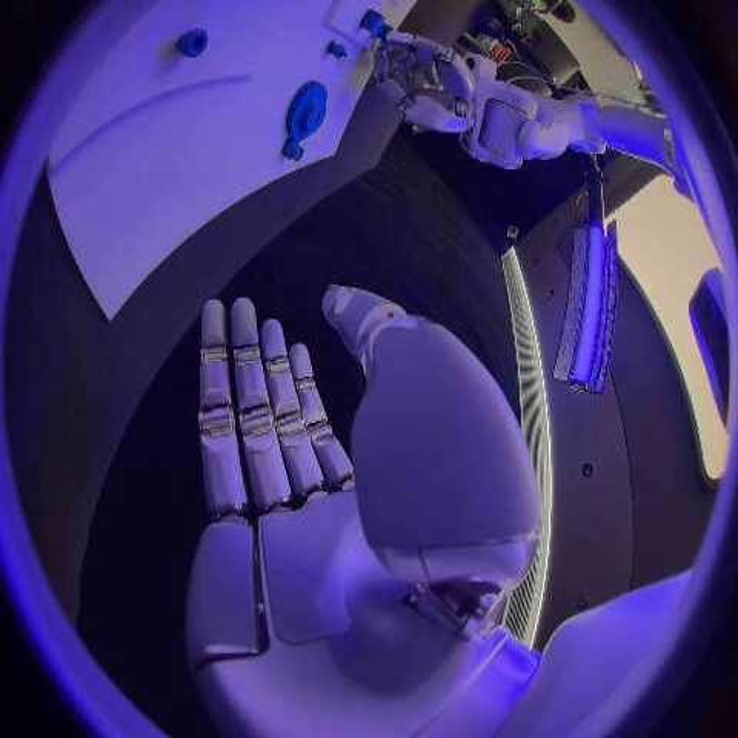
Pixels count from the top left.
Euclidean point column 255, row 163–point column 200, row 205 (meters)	0.07
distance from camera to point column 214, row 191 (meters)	0.14
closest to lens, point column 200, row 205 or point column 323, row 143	point column 200, row 205
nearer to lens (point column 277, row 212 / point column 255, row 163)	point column 255, row 163
